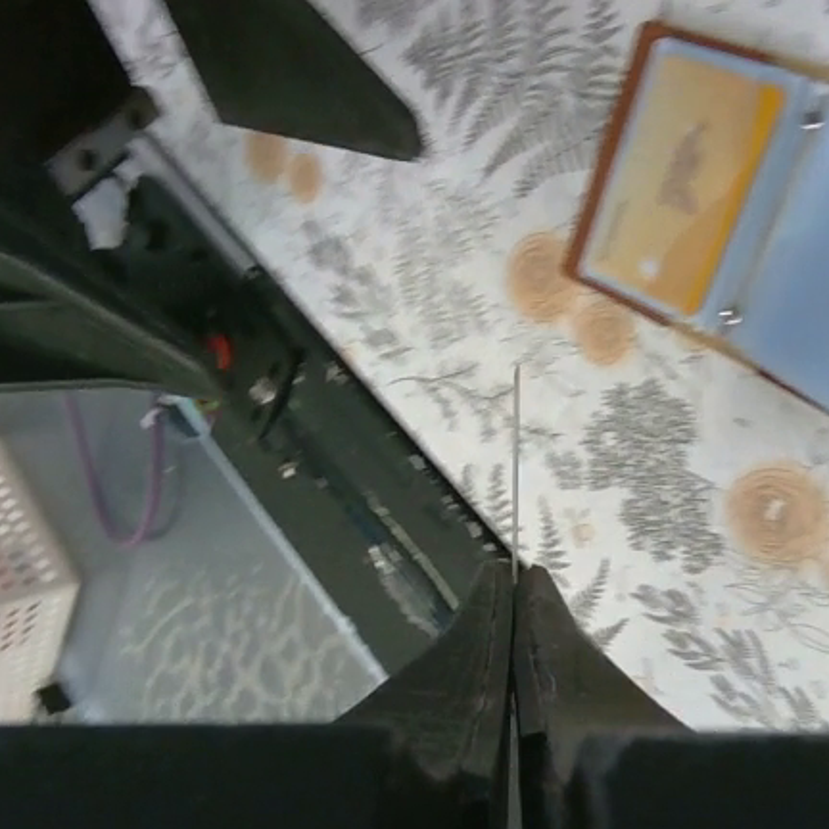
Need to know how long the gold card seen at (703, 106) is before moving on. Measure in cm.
8.6 centimeters
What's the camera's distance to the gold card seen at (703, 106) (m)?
0.304 meters
